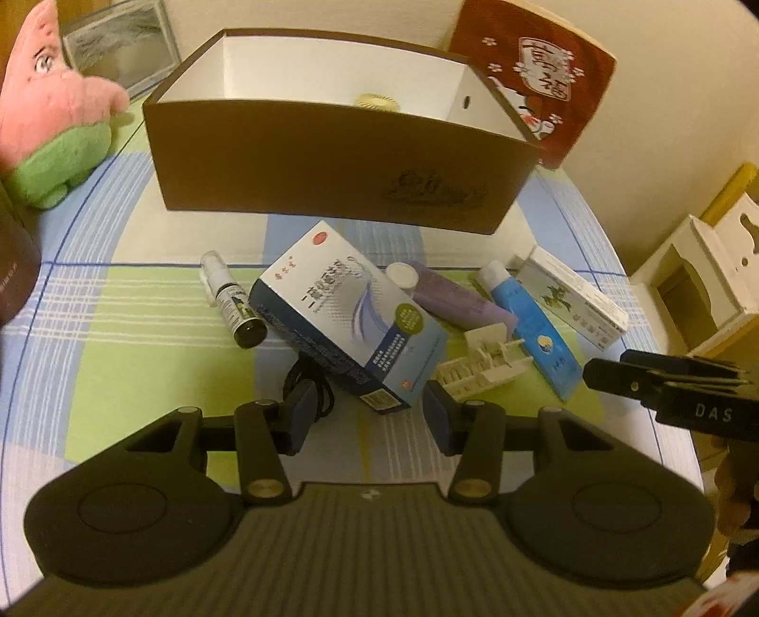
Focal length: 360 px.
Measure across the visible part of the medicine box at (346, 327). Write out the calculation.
Physical size ≈ 7.1 cm
Opposite edges: (317, 361), (389, 278)
Size in pixels = √((389 − 317)² + (361 − 278)²) = 110 px
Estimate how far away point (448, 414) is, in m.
0.105
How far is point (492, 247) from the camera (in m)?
0.353
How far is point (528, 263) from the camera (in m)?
0.310
